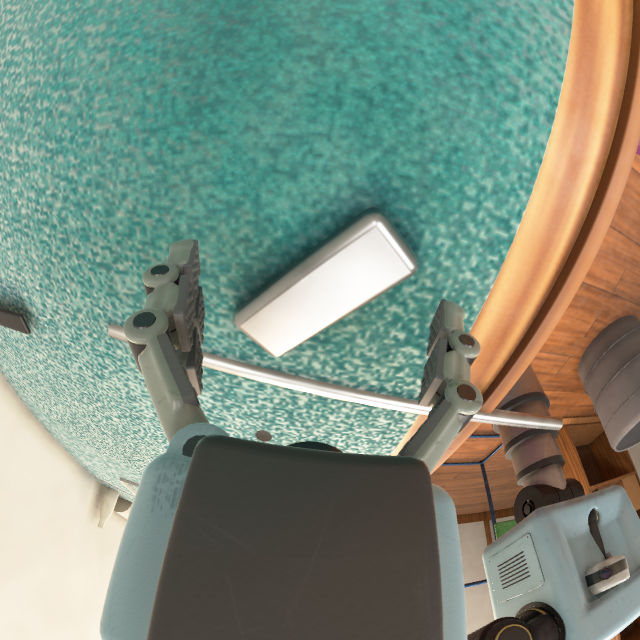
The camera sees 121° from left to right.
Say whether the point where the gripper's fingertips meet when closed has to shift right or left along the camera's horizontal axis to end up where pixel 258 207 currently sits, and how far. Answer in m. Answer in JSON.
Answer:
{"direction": "left", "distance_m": 0.036}

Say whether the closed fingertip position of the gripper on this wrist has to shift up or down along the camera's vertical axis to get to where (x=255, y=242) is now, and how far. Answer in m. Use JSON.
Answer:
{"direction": "up", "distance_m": 0.037}

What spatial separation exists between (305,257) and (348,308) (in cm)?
4.3

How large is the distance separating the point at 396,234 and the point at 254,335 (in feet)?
0.39

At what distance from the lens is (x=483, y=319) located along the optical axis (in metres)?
0.22

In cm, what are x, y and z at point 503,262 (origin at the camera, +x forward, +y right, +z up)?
(17.8, 12.5, 3.9)

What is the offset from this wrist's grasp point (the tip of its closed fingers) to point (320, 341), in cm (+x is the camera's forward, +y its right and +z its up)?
(8.7, 0.1, -2.9)

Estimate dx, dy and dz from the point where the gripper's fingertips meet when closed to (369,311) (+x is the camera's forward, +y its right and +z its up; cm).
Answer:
(6.7, 3.5, -0.6)

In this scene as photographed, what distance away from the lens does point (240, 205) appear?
0.552 ft

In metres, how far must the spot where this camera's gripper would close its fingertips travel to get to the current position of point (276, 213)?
0.06

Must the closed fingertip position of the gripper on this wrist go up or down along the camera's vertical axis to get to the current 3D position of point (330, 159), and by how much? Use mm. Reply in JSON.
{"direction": "up", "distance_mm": 75}

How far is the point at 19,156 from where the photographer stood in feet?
0.43

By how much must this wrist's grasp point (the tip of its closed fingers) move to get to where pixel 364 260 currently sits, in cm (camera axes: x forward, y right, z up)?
(2.7, 2.6, 2.2)

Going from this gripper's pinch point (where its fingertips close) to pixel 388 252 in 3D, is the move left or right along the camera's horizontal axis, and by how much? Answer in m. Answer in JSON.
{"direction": "right", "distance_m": 0.039}

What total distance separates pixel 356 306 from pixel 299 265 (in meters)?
0.04

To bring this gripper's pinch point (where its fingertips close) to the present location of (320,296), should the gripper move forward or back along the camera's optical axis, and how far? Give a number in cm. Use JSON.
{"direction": "forward", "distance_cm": 4.4}

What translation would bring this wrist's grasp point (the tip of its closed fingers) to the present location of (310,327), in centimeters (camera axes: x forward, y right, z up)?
(6.1, -0.6, -1.7)

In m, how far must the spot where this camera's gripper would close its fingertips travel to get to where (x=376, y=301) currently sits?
0.07

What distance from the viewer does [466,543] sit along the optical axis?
2.81 metres

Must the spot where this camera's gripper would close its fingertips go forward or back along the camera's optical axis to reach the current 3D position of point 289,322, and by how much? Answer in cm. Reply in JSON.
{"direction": "forward", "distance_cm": 5.9}
